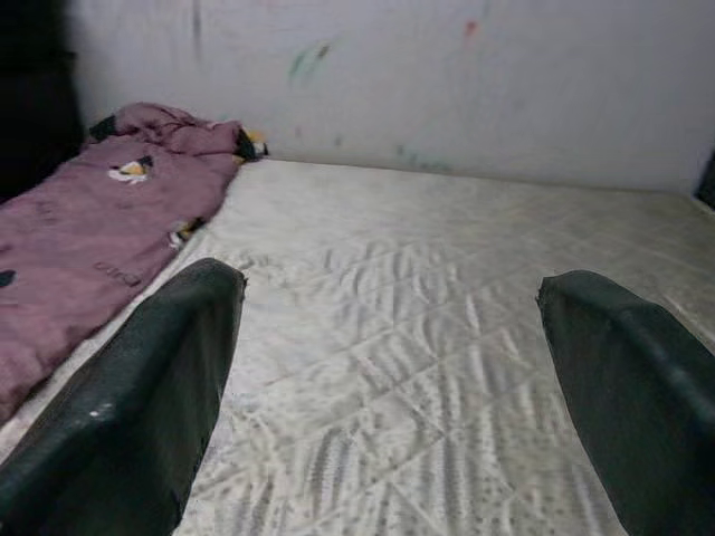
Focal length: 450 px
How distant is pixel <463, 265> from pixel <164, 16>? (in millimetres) I'd say 1020 millimetres.
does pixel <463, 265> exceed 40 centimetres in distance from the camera yep
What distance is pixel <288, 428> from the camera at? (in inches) It's 21.5 inches away.
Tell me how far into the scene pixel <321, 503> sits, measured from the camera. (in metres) 0.468 metres from the camera.
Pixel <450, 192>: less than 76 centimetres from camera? nope
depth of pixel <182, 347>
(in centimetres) Approximately 6.8 centimetres.
